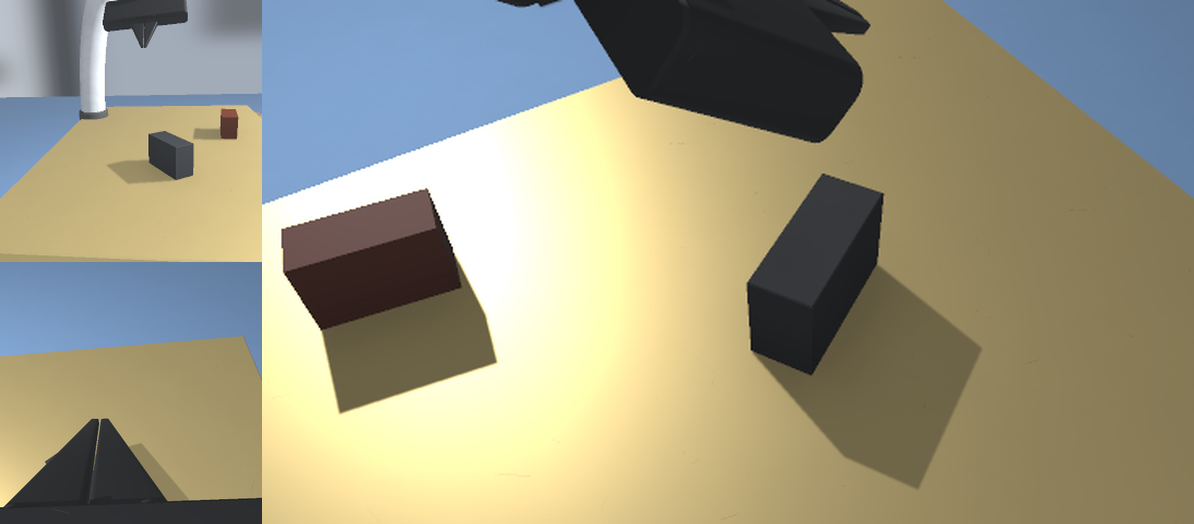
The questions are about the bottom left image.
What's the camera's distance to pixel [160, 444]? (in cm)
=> About 35.3 centimeters
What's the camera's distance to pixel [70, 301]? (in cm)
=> About 161.2 centimeters
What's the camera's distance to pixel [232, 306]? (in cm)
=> About 152.5 centimeters
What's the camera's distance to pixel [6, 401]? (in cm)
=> About 40.0 centimeters
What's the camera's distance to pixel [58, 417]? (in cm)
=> About 38.1 centimeters
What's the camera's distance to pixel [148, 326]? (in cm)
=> About 146.5 centimeters
